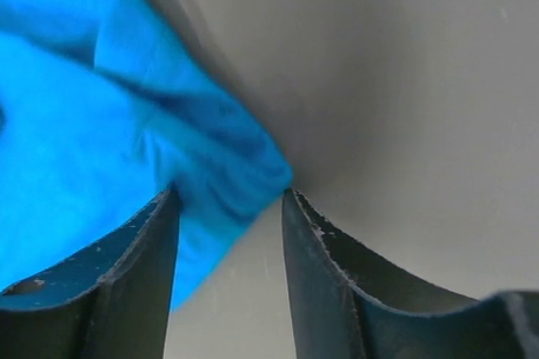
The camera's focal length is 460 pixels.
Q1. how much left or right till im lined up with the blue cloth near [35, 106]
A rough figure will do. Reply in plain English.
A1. 7 centimetres left or so.

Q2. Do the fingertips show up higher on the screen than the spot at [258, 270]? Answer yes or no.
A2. Yes.

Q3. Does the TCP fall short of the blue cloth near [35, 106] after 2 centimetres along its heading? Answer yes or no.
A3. yes

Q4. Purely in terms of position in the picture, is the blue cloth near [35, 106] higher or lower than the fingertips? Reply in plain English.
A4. In the picture, the blue cloth near [35, 106] appears higher than the fingertips.

